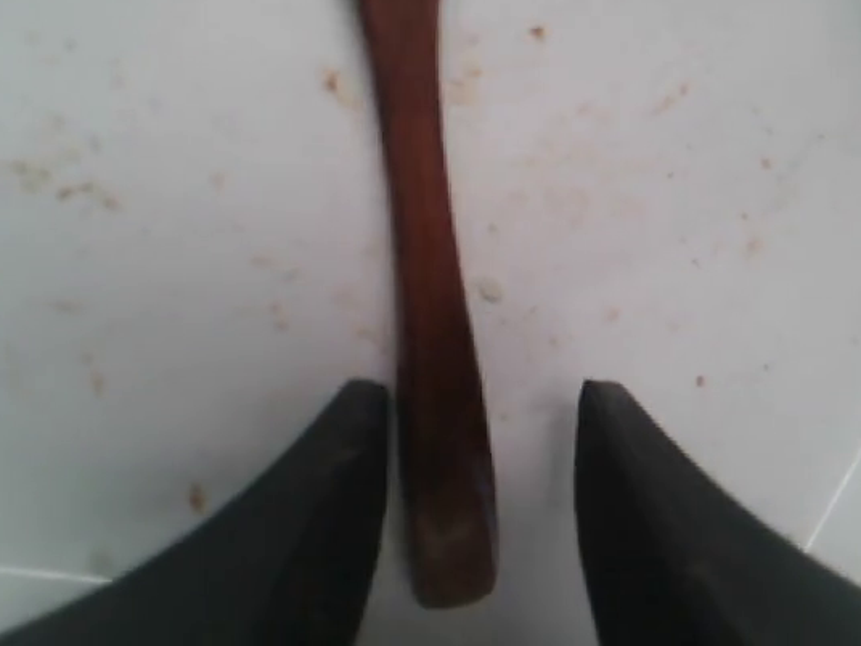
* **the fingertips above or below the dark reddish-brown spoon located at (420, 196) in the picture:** below
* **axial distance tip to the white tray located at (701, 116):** 2.7cm
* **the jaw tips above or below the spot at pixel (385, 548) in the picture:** above
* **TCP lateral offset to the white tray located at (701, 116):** 3.6cm to the right
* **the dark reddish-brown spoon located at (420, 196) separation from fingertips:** 3.8cm
